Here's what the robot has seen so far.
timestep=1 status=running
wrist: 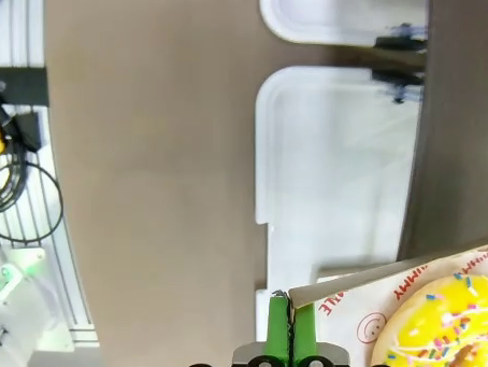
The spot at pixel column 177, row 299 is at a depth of 51.2 centimetres.
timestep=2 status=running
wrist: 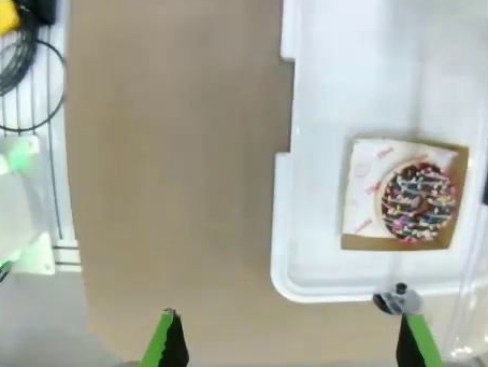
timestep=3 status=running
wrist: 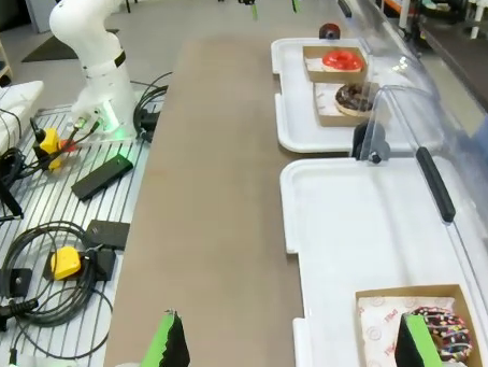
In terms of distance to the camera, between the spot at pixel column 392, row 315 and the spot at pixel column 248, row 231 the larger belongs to the spot at pixel column 248, row 231.
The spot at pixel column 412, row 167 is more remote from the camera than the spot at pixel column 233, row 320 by 15.7 centimetres.
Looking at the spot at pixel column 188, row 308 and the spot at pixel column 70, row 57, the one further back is the spot at pixel column 70, row 57.
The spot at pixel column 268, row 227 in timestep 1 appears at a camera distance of 47.1 centimetres.
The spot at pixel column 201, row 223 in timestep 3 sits 58.6 centimetres from the camera.
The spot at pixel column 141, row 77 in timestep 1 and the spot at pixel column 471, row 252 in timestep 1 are 36.8 centimetres apart.
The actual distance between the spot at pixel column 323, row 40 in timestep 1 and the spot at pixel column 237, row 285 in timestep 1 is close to 32.8 centimetres.
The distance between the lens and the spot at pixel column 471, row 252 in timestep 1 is 16.3 centimetres.
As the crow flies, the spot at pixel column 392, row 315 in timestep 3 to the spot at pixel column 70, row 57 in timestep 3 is 347.0 centimetres.
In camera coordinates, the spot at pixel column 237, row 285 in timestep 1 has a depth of 51.3 centimetres.
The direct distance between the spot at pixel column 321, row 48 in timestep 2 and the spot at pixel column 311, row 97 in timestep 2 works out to 5.4 centimetres.
